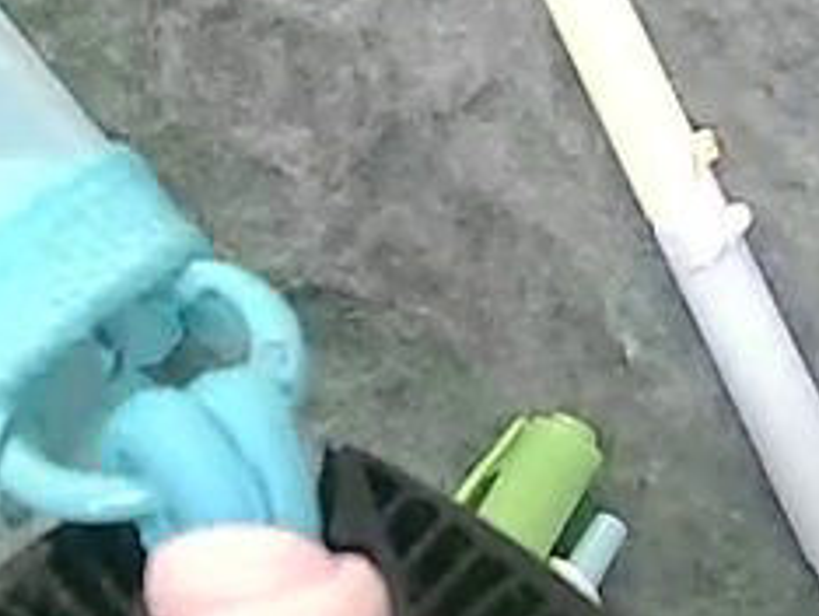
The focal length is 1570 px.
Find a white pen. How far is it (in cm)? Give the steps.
Pixel: (666, 152)
Edge pixels: (660, 241), (739, 204)
Apparent size = sqrt((739 - 660)**2 + (241 - 204)**2) = 87 px
True size ~ 1.4 cm
Depth = focal length * true size / apparent size = 1570 * 1.4 / 87 = 25.3 cm
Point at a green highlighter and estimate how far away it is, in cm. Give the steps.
Pixel: (526, 484)
Edge pixels: (493, 442), (579, 502)
Apparent size = sqrt((579 - 493)**2 + (502 - 442)**2) = 105 px
True size ~ 1.5 cm
Depth = focal length * true size / apparent size = 1570 * 1.5 / 105 = 22.4 cm
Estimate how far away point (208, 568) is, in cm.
11.3
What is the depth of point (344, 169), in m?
0.243
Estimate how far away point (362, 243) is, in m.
0.241
